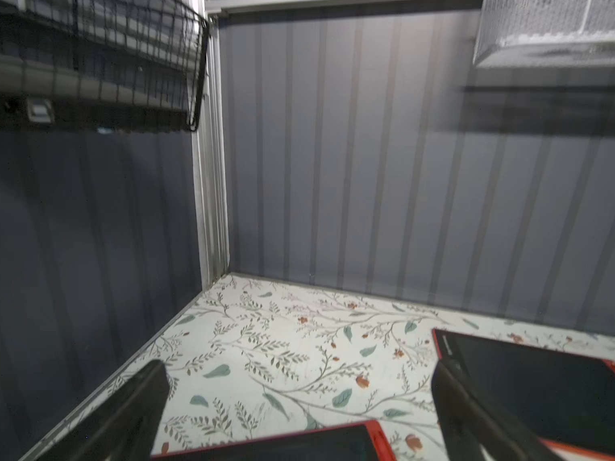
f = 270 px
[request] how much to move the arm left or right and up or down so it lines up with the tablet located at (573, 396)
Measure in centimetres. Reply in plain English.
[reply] Roughly 31.6 cm right and 22.2 cm down.
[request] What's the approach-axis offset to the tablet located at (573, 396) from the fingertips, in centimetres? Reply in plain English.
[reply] I'd say 12.8 cm.
